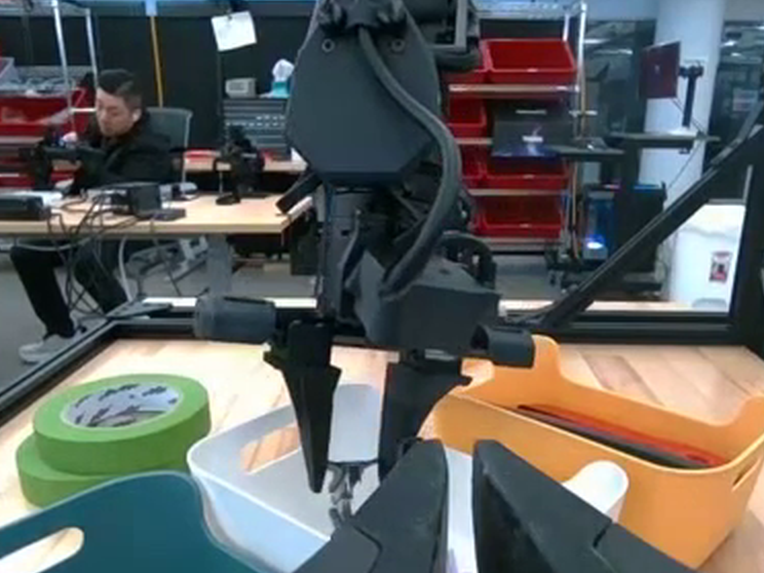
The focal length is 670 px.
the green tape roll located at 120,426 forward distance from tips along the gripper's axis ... 30.9 centimeters
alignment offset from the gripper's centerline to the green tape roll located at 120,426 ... left 20.2 centimeters; down 14.0 centimeters
